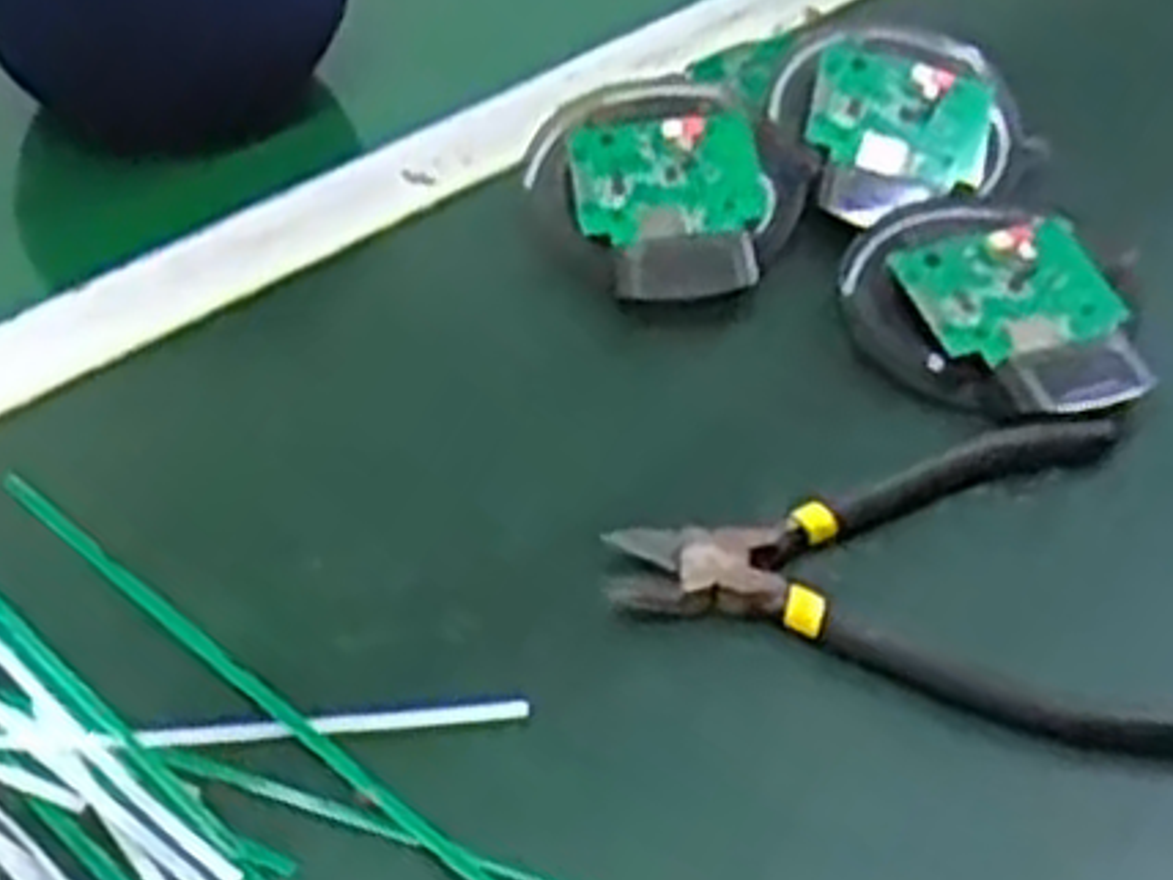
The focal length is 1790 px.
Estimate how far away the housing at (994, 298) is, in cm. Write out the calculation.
Edges: (839, 310), (1134, 312)
Physical span ≈ 8.9 cm
Span in pixels = √((1134 − 839)² + (312 − 310)²) = 295 px
Distance = focal length × physical span ÷ span in pixels = 1790 × 8.9 ÷ 295 = 54.0 cm
